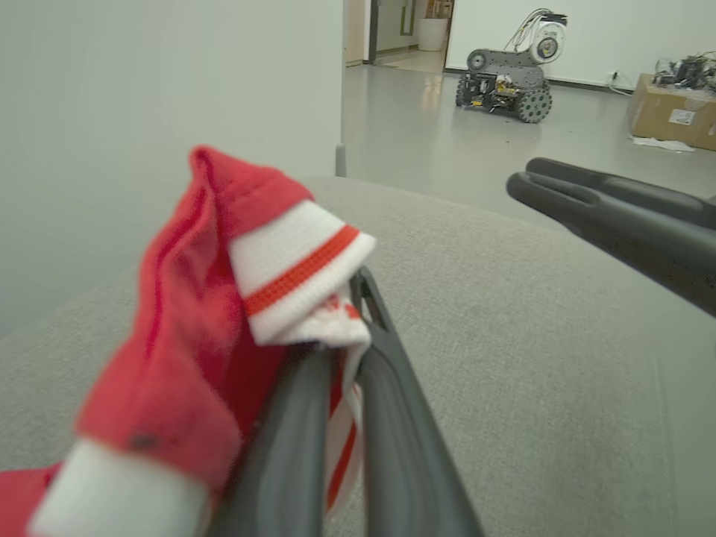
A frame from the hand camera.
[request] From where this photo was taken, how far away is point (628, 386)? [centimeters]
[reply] 29.8 centimeters
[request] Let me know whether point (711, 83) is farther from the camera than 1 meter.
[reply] yep
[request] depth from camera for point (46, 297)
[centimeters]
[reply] 53.8 centimeters
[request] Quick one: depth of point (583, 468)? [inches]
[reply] 9.4 inches
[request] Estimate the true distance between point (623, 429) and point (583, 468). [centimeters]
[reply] 5.4 centimeters
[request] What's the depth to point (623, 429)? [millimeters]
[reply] 267 millimeters
